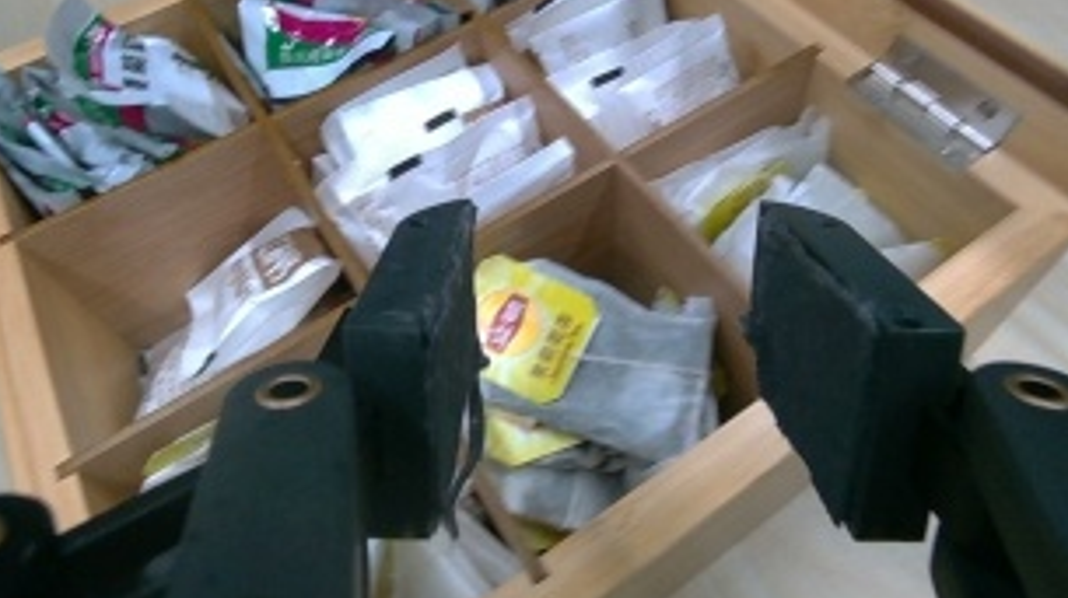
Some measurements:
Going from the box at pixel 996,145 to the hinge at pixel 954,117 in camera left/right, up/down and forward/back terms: 0.8 cm to the left, 0.8 cm up and 0.5 cm forward.
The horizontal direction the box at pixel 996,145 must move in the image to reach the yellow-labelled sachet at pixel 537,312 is left.
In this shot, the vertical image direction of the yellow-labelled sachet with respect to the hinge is down.
